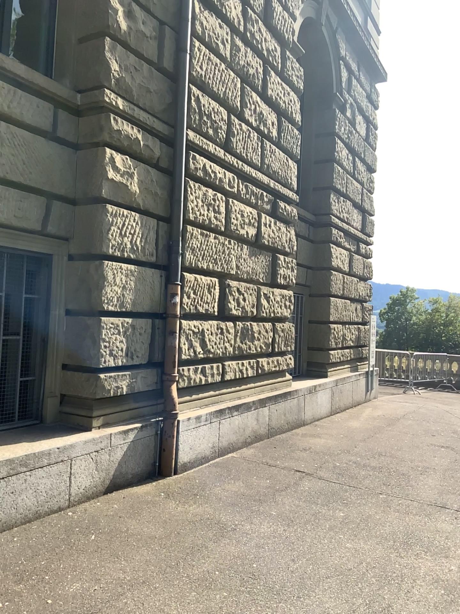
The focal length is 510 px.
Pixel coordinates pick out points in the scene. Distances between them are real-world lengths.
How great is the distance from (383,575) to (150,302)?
3.00 meters

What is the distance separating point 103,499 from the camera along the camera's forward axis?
4355mm

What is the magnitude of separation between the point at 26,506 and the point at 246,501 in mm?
1826

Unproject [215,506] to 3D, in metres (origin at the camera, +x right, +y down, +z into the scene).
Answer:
(-0.11, 1.74, 4.34)

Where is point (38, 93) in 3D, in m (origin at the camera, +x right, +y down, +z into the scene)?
(-1.62, -1.75, 4.35)

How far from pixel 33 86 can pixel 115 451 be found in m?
3.20

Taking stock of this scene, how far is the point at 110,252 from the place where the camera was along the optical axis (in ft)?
15.5

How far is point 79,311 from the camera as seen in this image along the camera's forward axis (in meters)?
4.64

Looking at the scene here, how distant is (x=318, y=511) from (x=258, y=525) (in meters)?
0.65

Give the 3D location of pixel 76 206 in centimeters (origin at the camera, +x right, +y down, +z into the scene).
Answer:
(-139, -86, 467)

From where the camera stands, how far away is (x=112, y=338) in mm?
4762

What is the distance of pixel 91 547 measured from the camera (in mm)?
3441

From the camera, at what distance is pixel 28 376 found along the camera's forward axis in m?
4.51

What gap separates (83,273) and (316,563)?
120 inches

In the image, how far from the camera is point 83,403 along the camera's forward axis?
4586 mm

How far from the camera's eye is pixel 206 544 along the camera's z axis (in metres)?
3.63

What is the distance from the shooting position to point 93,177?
4.74 m
